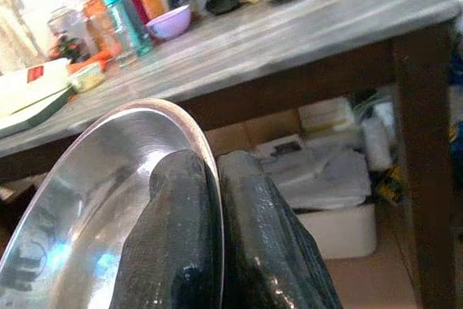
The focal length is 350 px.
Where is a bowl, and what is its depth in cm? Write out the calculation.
Location: (166, 26)
Edge pixels: (152, 34), (190, 15)
Size in the image = √((190 - 152)² + (34 - 15)²) = 42 px
Real size ≈ 12.0 cm
Depth = focal length · real size / size in the image = 350 · 12.0 / 42 = 100.0 cm
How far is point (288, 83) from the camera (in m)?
0.507
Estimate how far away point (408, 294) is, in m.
0.844
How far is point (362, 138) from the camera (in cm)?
97.6
